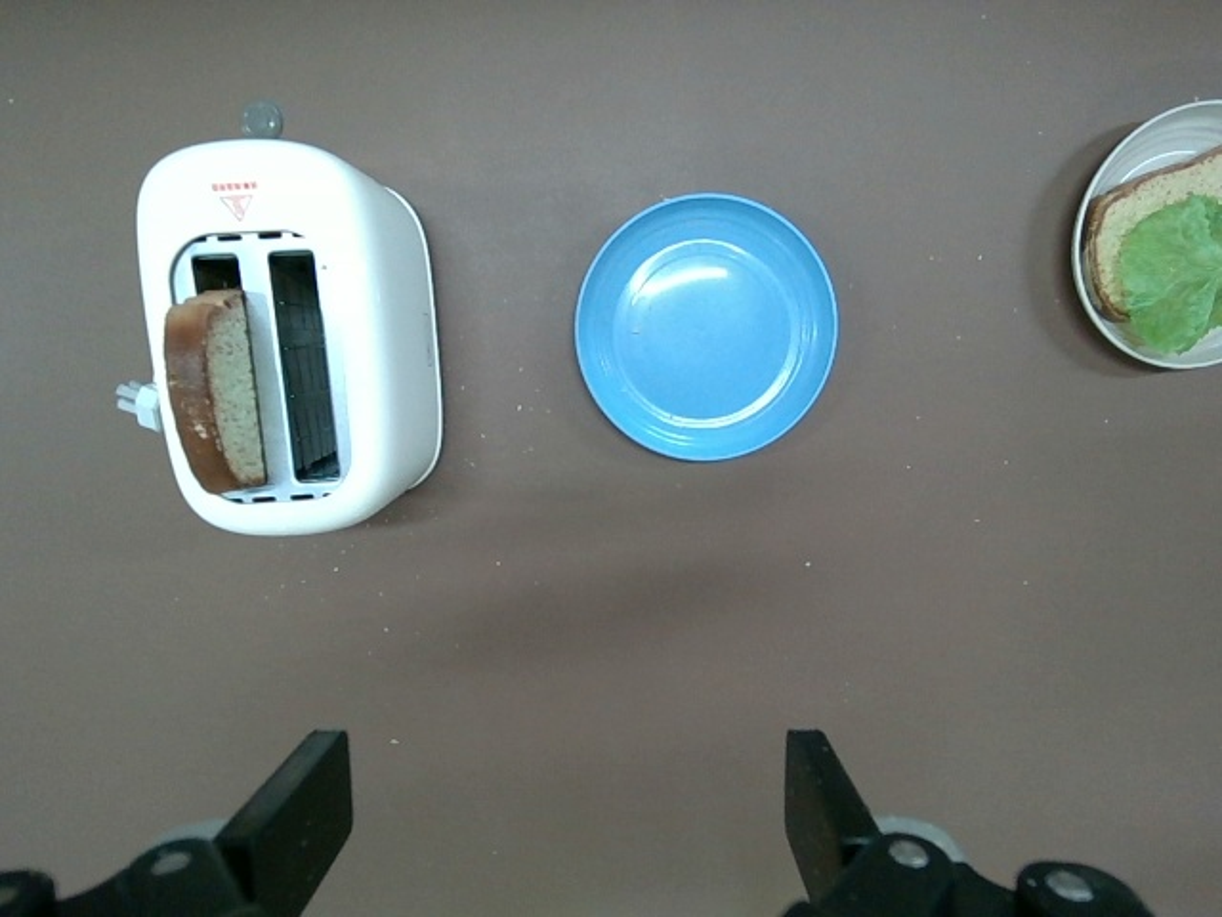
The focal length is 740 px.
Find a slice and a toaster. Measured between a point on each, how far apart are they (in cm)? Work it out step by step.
Slice: pixel (210, 371), depth ≈ 36.1 cm
Toaster: pixel (273, 220), depth ≈ 39.9 cm
Gap in the image plane ≈ 8.8 cm
Depth gap = 39.9 − 36.1 = 3.8 cm
Distance = √(gap in the image plane² + depth gap²) = √(8.8² + 3.8²) = 9.6 cm
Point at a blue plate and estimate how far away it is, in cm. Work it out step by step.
Pixel: (707, 304)
Edge pixels: (706, 195), (706, 459)
Apparent size = 459 − 195 = 264 px
Real size ≈ 19.7 cm
Depth = focal length × real size ÷ apparent size = 740 × 19.7 ÷ 264 = 55.2 cm
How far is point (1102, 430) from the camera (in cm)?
61.2
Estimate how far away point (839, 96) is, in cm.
55.6
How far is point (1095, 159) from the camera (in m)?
0.574
